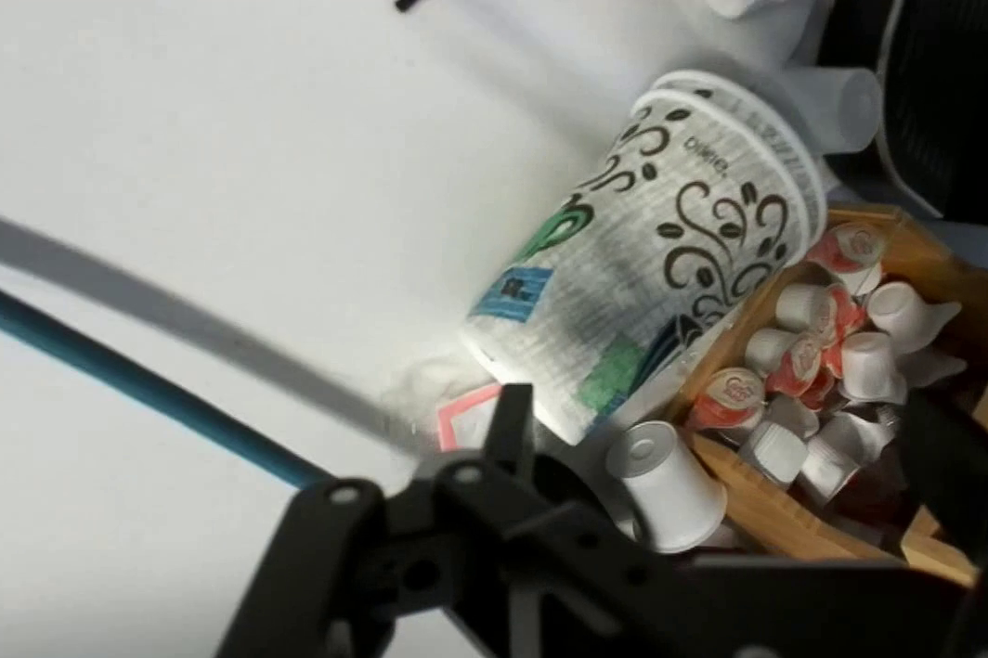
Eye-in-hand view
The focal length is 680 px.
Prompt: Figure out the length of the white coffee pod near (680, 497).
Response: 6 centimetres.

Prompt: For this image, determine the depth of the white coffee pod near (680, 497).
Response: 31 centimetres or so.

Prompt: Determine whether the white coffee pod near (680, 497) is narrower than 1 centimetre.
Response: No.

